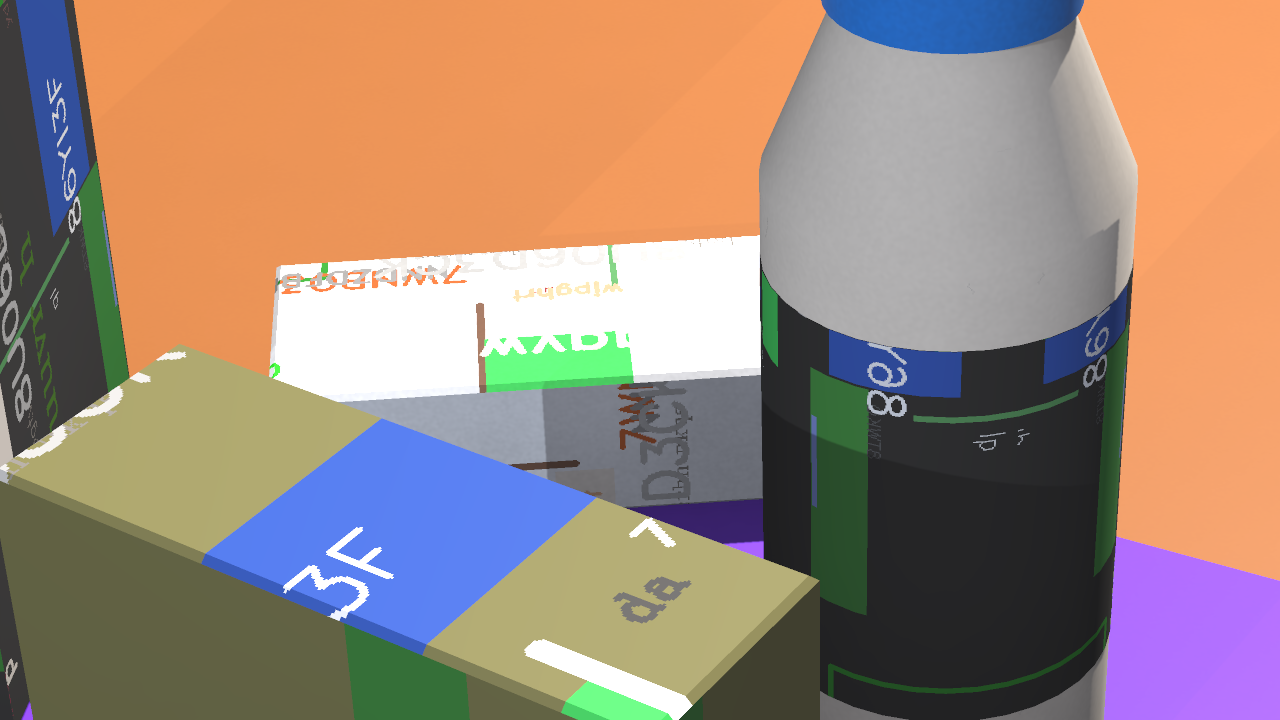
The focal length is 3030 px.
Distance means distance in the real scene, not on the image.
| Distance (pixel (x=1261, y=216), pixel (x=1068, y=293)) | 170 millimetres |
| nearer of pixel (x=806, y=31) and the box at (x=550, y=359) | the box at (x=550, y=359) |
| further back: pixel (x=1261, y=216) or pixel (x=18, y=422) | pixel (x=1261, y=216) |
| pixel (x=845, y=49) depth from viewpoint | 341 millimetres |
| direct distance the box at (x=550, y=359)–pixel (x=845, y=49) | 104 millimetres |
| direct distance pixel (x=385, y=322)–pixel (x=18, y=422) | 64 millimetres |
